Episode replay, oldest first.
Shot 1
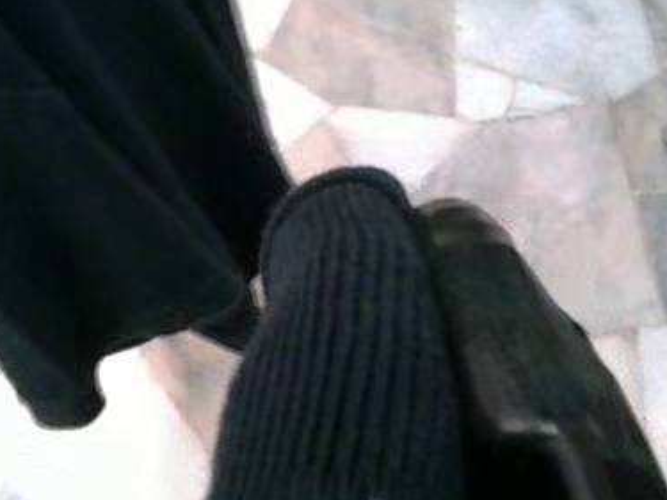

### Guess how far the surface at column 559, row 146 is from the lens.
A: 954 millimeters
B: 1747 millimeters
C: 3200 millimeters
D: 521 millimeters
A

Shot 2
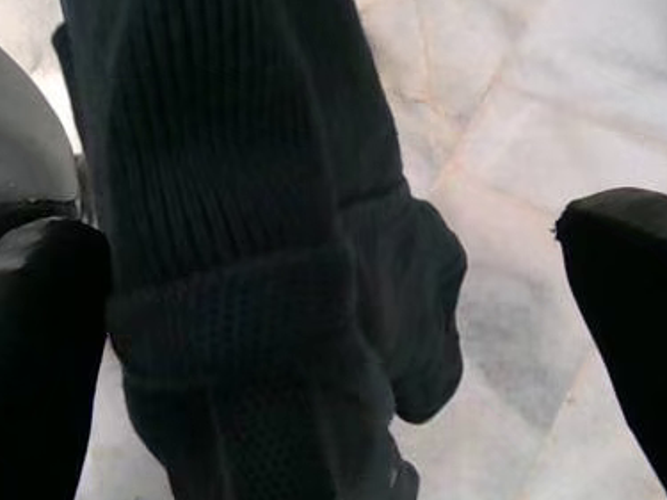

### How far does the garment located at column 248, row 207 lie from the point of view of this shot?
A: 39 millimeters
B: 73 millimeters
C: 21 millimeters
B

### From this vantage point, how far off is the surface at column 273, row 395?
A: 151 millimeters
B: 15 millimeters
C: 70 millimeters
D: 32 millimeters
C

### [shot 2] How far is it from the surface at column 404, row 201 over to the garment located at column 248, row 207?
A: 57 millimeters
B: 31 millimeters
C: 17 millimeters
A

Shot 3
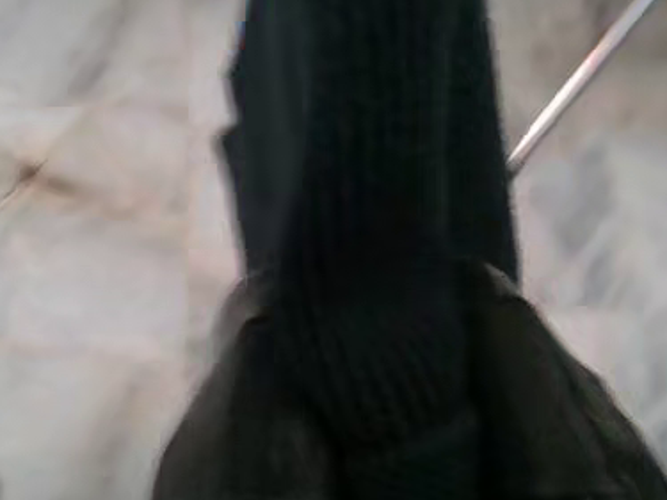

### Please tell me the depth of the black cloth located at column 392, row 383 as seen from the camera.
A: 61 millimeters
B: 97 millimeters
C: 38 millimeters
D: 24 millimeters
A

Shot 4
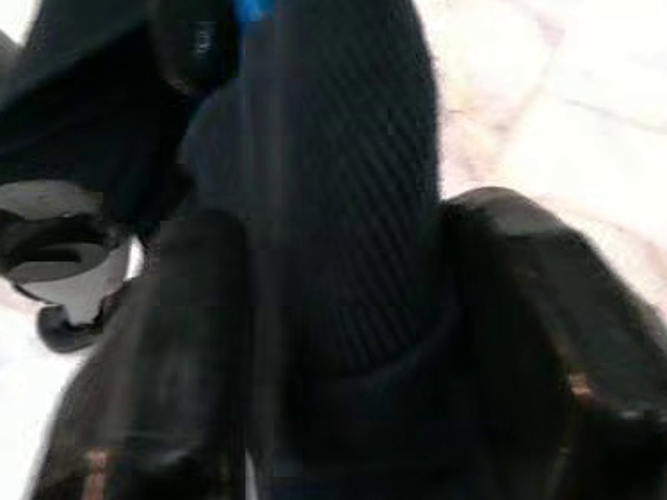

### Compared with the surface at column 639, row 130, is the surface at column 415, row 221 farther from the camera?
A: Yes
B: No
B

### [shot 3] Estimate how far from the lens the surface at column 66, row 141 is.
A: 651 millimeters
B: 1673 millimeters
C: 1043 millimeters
C

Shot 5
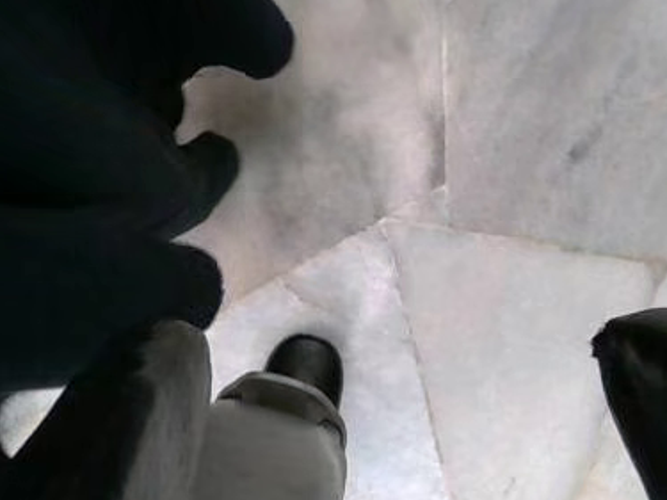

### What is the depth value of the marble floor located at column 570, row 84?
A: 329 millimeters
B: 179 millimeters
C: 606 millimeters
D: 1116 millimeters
C

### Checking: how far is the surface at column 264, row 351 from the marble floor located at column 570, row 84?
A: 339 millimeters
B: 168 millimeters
A

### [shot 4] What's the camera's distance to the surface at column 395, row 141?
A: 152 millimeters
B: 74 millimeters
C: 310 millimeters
B

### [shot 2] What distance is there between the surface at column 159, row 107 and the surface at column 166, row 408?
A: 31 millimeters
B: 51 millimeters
A

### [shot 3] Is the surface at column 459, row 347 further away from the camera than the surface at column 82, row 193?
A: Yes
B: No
B

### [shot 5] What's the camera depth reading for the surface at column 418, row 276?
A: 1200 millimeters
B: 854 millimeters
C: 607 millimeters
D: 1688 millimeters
C

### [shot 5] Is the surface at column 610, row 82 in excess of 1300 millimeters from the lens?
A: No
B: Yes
A

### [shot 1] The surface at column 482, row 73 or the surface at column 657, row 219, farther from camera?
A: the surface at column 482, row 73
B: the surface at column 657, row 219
A

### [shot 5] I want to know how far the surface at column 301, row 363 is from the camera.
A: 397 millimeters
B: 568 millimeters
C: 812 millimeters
B

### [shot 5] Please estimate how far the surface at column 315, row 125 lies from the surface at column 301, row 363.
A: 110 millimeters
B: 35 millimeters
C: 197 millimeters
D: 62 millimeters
C

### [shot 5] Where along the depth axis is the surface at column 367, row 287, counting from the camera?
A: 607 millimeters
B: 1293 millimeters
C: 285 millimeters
A

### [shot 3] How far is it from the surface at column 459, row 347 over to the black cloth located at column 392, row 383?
8 millimeters

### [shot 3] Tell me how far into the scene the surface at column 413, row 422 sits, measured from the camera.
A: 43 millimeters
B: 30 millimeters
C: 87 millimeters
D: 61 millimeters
D

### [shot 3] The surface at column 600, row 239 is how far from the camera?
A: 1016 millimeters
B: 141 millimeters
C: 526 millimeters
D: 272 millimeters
A

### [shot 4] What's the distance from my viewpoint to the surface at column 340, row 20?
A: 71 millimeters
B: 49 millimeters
A

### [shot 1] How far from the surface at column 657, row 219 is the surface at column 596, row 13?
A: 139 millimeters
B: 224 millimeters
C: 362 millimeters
C

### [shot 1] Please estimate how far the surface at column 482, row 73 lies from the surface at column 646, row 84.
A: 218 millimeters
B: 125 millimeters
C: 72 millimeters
A

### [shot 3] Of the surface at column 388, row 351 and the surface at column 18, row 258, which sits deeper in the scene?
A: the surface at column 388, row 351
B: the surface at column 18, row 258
B

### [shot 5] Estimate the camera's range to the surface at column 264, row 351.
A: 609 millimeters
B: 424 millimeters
A

